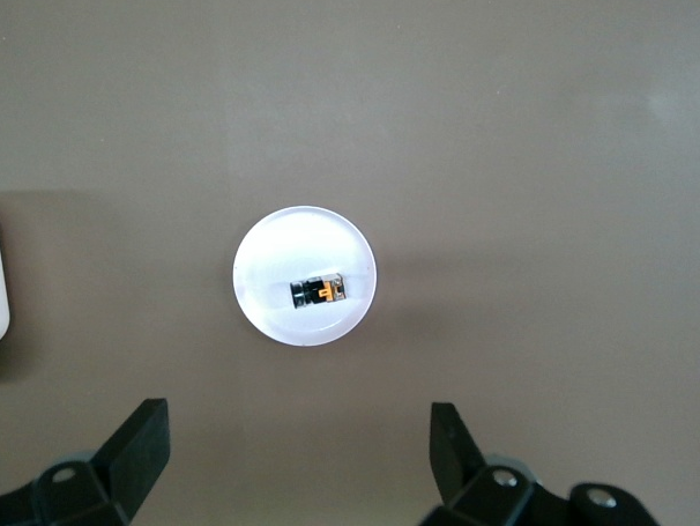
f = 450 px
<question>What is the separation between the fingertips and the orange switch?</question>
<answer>The gap is 401 millimeters.</answer>
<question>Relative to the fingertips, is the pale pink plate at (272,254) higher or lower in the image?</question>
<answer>The pale pink plate at (272,254) is higher in the image.</answer>
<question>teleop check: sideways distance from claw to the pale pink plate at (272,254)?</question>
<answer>Best guess: 66 millimeters left.</answer>
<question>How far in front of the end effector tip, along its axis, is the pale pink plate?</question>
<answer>About 430 millimeters.</answer>
